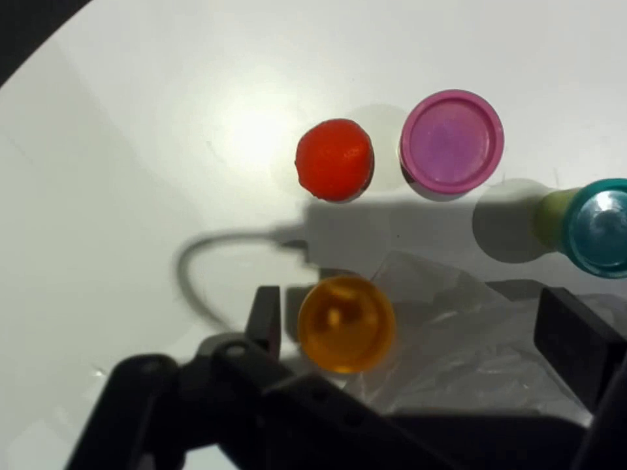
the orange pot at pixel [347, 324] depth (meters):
0.25
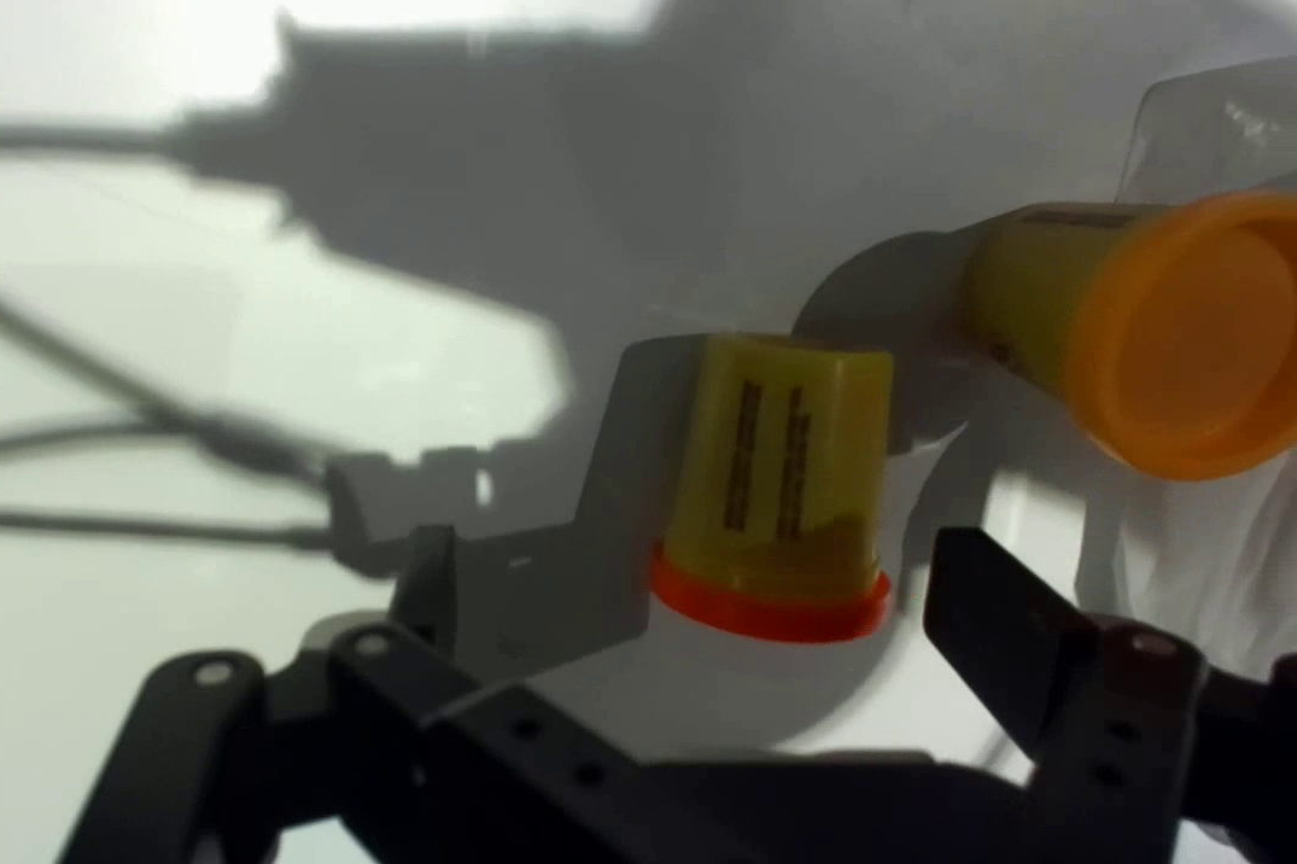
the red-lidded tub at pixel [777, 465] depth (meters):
0.17
